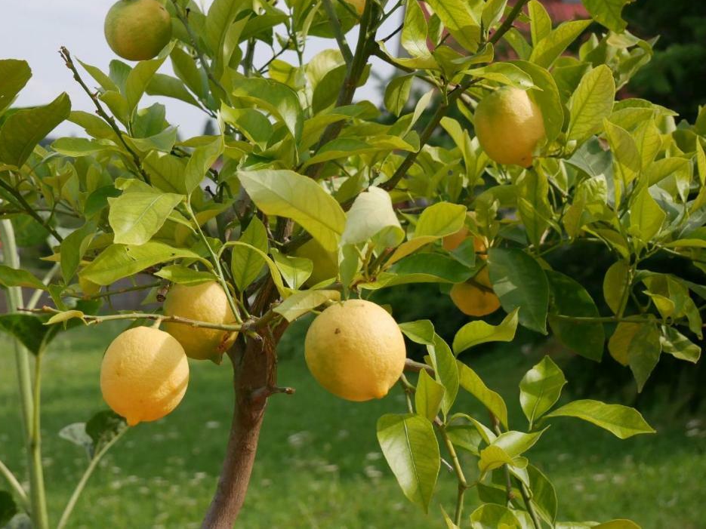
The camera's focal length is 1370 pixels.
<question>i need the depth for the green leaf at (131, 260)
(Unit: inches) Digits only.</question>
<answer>36.7</answer>
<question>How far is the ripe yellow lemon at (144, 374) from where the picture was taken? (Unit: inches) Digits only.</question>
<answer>36.9</answer>
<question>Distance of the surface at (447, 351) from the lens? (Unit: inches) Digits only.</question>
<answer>37.4</answer>
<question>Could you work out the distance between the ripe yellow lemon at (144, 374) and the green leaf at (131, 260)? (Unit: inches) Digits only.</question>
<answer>3.1</answer>
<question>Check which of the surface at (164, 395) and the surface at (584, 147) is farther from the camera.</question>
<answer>surface at (584, 147)</answer>
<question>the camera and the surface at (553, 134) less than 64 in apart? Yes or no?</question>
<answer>yes</answer>
